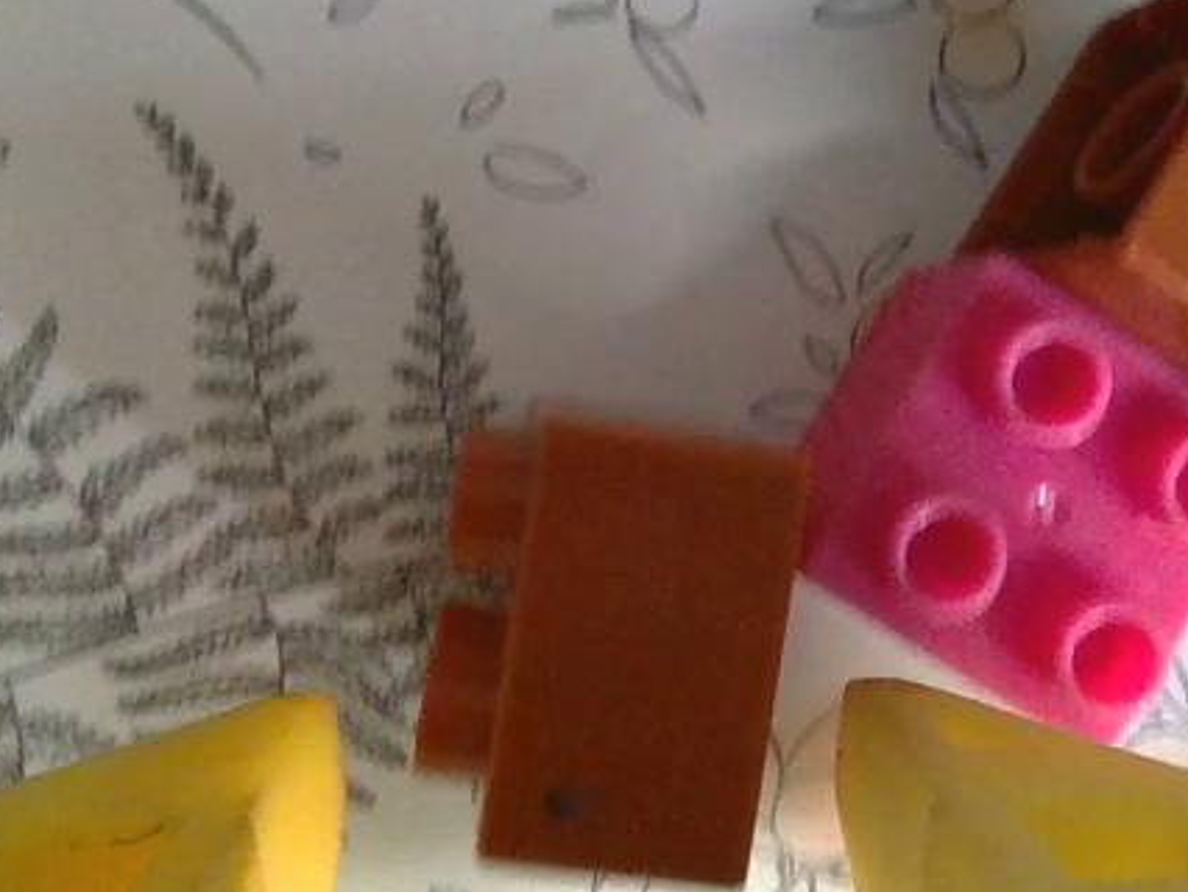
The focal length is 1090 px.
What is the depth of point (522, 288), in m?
0.105
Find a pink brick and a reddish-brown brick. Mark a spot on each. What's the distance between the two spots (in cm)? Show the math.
Pink brick: at (1036, 514), depth ≈ 8.8 cm
Reddish-brown brick: at (631, 636), depth ≈ 7.4 cm
Gap across the image ≈ 3.4 cm
Depth gap = 8.8 - 7.4 = 1.4 cm
Straight-line distance = √(gap across the image² + depth gap²) = √(3.4² + 1.4²) = 3.7 cm
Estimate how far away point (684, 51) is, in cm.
10.6
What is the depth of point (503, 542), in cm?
7.9
